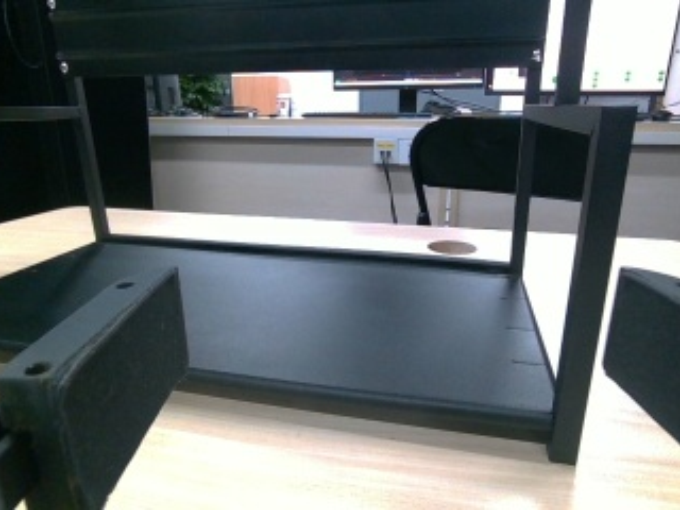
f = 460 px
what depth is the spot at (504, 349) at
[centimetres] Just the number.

23.4

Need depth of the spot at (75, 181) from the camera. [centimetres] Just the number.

140.8

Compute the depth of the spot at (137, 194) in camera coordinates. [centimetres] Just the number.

151.9

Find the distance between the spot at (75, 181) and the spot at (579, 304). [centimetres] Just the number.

155.1

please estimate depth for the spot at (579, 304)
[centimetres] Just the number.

15.1

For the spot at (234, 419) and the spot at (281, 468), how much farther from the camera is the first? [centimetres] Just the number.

2.8

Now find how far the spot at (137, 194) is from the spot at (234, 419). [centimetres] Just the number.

147.9

